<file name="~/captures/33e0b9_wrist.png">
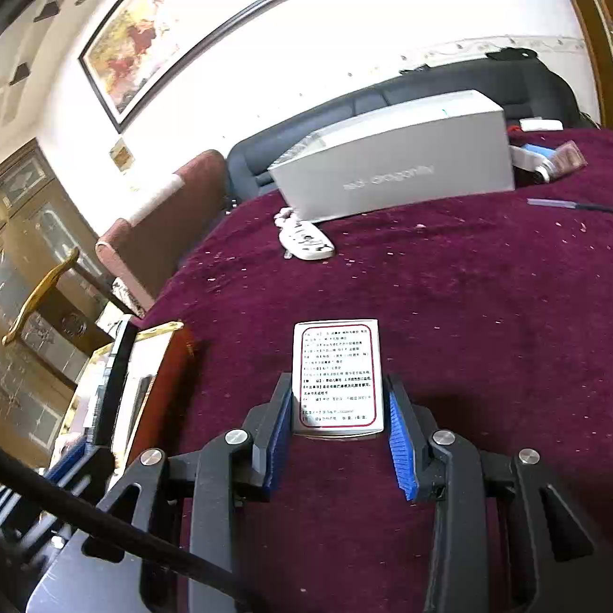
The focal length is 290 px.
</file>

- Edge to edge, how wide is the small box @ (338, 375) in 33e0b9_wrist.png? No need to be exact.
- About 3 centimetres, judging by the image.
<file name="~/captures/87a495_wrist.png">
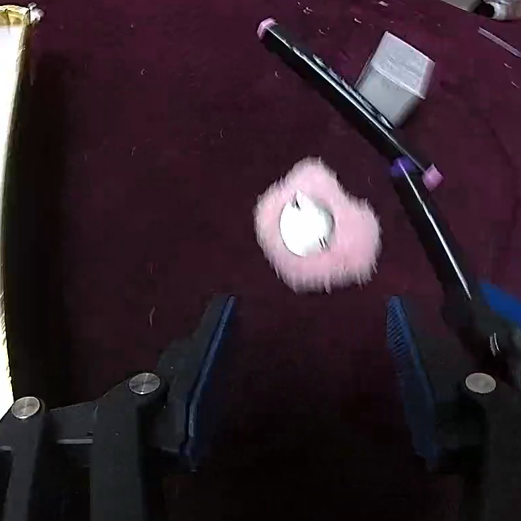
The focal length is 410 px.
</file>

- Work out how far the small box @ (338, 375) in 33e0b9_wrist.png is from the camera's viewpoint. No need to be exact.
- Its depth is about 11 centimetres.
